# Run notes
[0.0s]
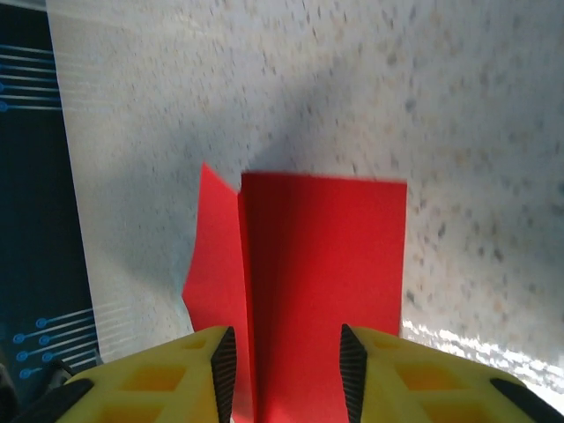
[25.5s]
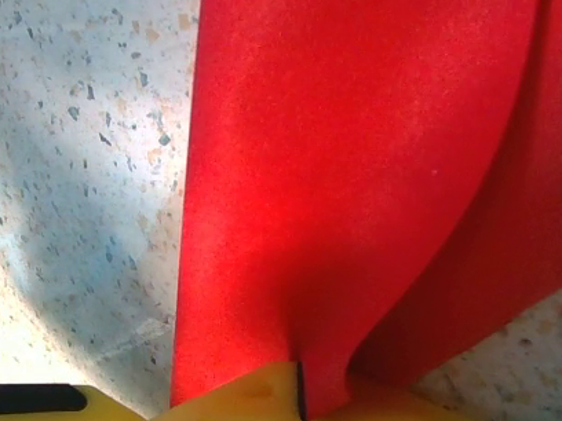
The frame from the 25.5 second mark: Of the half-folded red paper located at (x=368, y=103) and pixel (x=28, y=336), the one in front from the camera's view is the half-folded red paper located at (x=368, y=103).
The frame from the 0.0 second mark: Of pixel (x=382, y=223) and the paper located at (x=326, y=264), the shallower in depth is pixel (x=382, y=223).
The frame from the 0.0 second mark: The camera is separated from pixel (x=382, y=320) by 0.137 m.
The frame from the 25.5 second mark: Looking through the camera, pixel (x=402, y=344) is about 0.078 m away.
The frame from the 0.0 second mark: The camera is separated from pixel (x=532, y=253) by 0.094 m.
